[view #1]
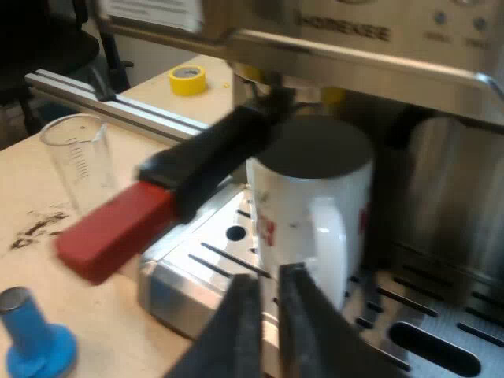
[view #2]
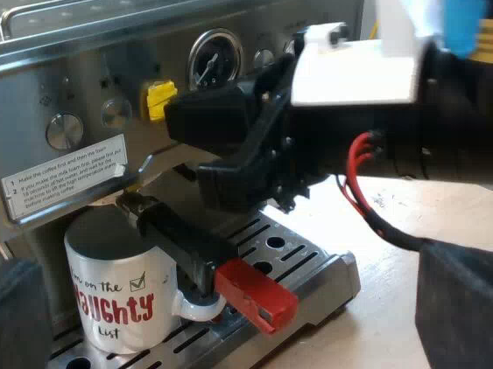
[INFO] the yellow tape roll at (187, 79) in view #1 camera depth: 71.8 cm
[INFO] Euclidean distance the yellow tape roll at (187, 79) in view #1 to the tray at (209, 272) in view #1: 43.4 cm
